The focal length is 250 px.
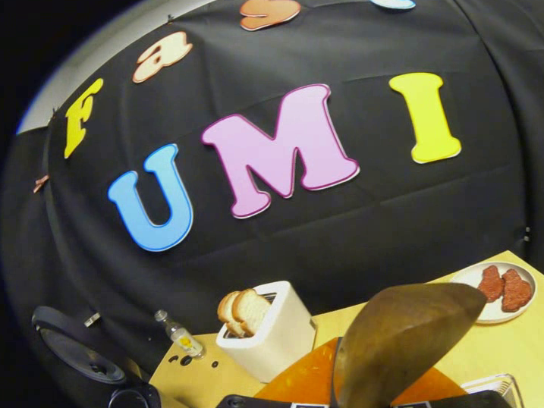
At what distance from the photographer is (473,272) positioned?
40.8 centimetres

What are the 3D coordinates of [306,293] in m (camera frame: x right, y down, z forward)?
(0.092, 0.303, 0.687)

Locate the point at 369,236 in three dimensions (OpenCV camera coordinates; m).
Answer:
(0.269, 0.103, 0.629)

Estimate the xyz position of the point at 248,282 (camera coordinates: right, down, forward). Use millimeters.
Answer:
(-83, 263, 709)

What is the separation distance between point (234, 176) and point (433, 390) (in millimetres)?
650

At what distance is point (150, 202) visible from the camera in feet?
2.34

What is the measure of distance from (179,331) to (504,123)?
1251 millimetres

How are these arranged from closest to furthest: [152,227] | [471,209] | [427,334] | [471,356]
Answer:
[427,334] → [471,356] → [471,209] → [152,227]

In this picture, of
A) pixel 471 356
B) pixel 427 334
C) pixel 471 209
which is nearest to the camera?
pixel 427 334

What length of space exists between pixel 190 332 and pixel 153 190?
58.8 centimetres

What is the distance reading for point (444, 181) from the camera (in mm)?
566

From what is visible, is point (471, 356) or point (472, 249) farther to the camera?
point (472, 249)

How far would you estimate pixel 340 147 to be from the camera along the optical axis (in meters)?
0.60

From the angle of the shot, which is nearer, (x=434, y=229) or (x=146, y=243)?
(x=434, y=229)

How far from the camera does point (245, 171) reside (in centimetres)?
65.2

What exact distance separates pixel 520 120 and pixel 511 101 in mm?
87

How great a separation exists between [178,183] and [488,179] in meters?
0.95

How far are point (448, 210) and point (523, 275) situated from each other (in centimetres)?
33.2

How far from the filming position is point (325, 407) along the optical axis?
2.16 inches

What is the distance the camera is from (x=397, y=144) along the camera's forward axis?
22.64 inches

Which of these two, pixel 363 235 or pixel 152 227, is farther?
pixel 152 227

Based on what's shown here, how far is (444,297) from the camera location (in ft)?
0.16

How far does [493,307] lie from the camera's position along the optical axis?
28.4 cm
